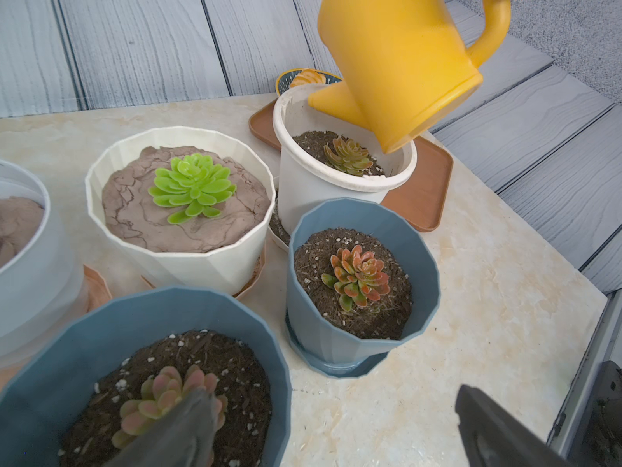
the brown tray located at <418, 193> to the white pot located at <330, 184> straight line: 300 millimeters
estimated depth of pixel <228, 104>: 514 millimeters
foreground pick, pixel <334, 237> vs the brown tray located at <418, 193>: Pixel <334, 237>
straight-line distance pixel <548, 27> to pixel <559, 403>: 604 millimeters
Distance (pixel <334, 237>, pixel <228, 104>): 379 millimeters
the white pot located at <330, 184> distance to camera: 257 millimeters
